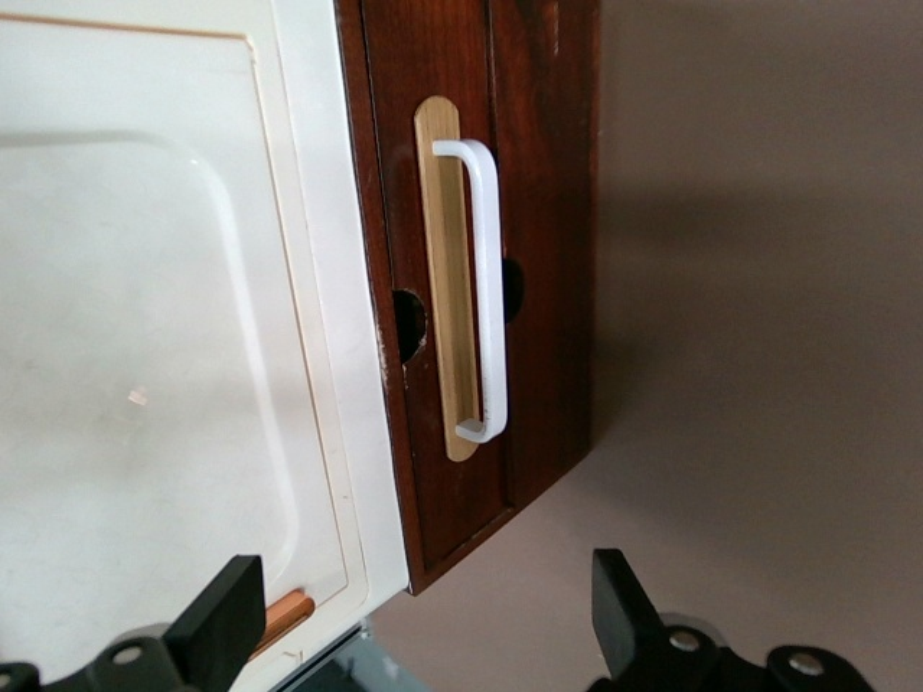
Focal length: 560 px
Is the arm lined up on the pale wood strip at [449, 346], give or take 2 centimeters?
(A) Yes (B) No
B
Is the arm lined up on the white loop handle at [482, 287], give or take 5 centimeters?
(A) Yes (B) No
B
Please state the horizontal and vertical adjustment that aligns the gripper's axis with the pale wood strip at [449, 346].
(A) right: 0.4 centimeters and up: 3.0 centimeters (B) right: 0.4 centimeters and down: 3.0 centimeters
A
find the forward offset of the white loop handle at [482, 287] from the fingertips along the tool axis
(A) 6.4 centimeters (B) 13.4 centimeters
B
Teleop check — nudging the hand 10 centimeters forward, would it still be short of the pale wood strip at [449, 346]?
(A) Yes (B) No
A
